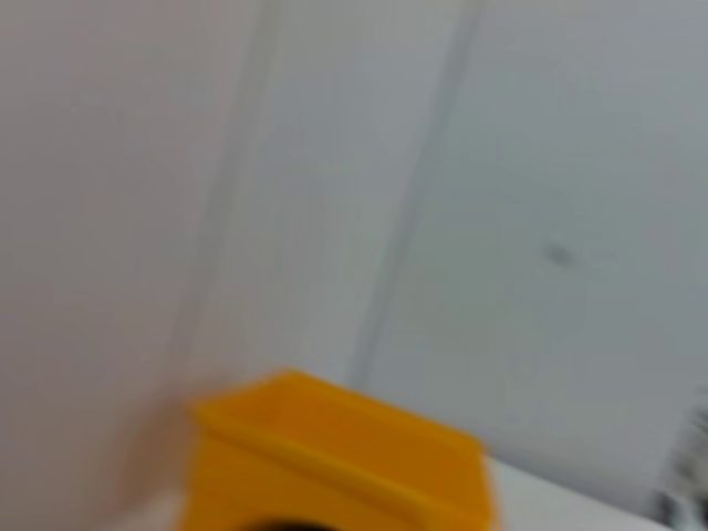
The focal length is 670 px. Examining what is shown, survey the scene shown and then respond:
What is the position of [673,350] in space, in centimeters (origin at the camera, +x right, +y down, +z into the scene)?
(36.1, 9.0, 75.3)

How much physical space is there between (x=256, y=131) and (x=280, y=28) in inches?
2.92

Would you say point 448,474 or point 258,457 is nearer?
point 258,457

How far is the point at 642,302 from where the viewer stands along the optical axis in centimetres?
76.2

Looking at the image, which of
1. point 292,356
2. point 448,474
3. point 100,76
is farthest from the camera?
point 292,356

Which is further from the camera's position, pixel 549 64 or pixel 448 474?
pixel 549 64

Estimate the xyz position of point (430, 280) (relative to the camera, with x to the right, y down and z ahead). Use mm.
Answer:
(107, 15, 851)

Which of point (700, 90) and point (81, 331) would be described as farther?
point (700, 90)

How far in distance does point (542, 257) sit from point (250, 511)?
0.48m

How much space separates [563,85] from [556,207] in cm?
13.8

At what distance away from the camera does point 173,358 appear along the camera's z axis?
1.655 feet

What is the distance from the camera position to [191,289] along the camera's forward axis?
1.621 feet

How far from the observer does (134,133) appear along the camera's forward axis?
0.39 m

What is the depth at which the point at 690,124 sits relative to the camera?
0.73 metres

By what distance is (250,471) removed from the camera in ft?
1.51

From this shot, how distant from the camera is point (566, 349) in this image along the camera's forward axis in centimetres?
79.5

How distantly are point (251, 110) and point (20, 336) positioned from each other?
215mm

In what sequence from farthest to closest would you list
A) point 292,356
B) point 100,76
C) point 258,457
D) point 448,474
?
1. point 292,356
2. point 448,474
3. point 258,457
4. point 100,76

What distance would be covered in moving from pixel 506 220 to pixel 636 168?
15.1cm

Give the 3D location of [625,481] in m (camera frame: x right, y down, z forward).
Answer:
(0.320, 0.245, 0.781)

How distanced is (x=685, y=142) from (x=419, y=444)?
45.1cm

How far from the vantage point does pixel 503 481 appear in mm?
780

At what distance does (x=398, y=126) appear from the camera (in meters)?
0.73
